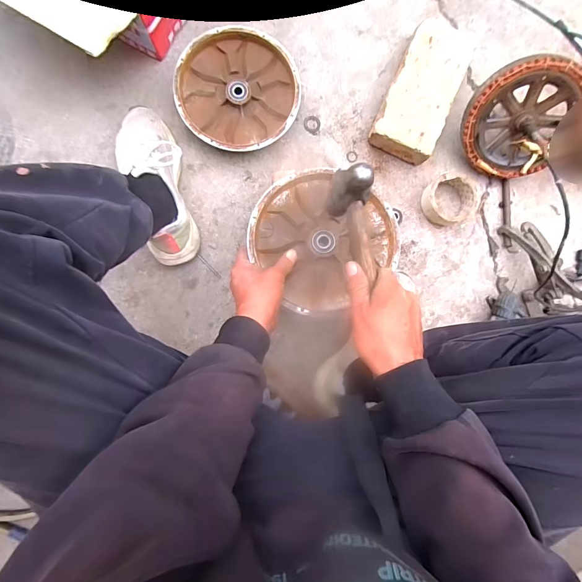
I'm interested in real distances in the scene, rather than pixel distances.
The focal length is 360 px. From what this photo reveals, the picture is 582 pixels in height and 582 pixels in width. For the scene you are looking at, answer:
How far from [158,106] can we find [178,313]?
38.2 cm

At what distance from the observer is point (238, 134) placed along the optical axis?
2.088ft

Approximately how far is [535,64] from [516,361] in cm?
48.4

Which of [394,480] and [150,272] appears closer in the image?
[394,480]

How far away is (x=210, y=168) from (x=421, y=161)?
38.9 centimetres

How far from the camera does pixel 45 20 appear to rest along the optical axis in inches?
20.14

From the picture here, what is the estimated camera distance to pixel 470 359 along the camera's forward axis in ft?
1.318

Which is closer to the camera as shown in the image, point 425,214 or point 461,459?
point 461,459

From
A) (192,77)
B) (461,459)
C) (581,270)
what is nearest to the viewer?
(461,459)

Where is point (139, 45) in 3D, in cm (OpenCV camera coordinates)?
(-27.2, -44.2, 64.3)

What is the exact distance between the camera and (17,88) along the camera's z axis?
0.642 m

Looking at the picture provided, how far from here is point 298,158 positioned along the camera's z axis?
2.186 feet

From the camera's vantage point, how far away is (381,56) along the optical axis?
688 millimetres

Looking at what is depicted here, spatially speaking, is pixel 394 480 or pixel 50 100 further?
pixel 50 100

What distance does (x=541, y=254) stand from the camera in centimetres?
64.4

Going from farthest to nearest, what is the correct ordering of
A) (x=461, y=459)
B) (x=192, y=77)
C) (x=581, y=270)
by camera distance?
(x=581, y=270) → (x=192, y=77) → (x=461, y=459)

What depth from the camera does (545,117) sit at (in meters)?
0.605

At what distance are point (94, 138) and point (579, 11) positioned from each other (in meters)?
0.977

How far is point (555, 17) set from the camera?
0.708m

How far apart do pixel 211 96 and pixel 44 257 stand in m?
0.496

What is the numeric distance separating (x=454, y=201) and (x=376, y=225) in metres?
0.251

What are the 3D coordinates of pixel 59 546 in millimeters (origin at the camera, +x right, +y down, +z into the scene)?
(-142, 157, 219)

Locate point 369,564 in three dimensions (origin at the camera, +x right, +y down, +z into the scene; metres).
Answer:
(0.051, 0.176, 0.231)
